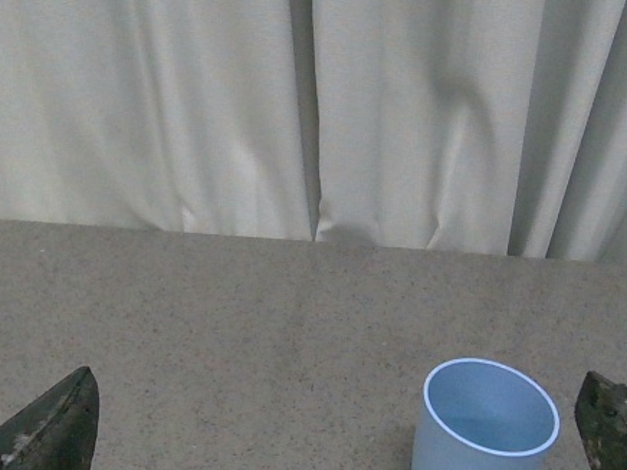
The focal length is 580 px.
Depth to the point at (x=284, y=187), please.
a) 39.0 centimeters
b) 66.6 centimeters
b)
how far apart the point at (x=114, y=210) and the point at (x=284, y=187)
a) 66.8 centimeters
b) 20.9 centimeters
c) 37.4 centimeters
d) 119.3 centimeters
b)
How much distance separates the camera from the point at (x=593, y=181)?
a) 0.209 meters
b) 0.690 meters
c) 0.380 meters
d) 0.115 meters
b)
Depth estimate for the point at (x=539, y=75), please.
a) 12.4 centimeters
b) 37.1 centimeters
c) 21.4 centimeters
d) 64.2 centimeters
d)
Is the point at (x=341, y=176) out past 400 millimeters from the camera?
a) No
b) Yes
b)
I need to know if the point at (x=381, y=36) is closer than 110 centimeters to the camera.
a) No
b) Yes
b)
